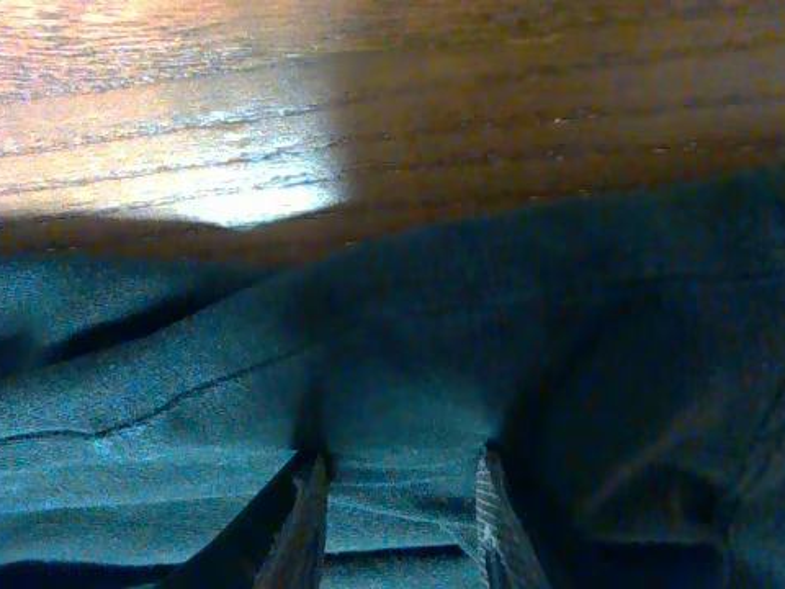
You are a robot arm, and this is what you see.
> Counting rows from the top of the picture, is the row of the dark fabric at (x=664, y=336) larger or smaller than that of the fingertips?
The row number is smaller for the dark fabric at (x=664, y=336).
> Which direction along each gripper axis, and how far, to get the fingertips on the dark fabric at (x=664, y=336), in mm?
Move 39 millimeters to the right, 33 millimeters up and 3 millimeters back.
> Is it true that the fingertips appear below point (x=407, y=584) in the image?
No.
